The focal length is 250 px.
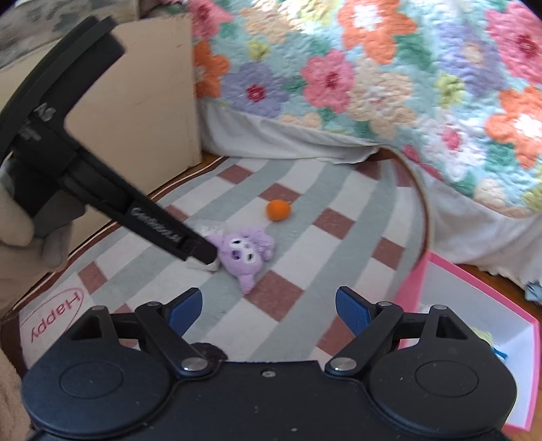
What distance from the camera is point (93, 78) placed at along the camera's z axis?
0.263 feet

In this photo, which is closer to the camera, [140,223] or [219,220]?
[140,223]

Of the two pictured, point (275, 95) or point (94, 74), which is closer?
point (94, 74)

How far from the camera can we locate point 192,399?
0.045 m

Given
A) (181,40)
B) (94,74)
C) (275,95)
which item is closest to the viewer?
(94,74)

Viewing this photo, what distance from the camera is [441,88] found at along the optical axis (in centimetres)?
31.2

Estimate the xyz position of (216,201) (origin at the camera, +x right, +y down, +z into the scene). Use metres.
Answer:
(-0.110, -0.070, 0.526)

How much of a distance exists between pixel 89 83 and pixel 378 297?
1.450 ft

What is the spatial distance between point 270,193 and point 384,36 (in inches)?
16.07

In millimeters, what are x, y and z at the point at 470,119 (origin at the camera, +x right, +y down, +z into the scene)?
(351, -199, 299)

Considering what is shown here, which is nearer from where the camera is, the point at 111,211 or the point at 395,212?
the point at 111,211

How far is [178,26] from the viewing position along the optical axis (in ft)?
1.166

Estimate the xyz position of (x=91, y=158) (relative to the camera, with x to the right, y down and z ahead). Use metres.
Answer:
(-0.081, -0.034, 0.091)

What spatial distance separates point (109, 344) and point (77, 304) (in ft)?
1.331

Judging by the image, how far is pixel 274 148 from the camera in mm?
611

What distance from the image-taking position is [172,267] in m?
0.404

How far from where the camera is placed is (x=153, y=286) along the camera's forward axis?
0.376 meters

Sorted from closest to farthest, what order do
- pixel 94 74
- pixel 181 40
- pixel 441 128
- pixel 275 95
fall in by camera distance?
1. pixel 94 74
2. pixel 441 128
3. pixel 181 40
4. pixel 275 95

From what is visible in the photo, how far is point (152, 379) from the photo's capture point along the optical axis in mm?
48

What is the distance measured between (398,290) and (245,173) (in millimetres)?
428

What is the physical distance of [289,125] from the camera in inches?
22.31

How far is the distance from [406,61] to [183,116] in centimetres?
47.8

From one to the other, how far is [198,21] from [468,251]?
0.796 m
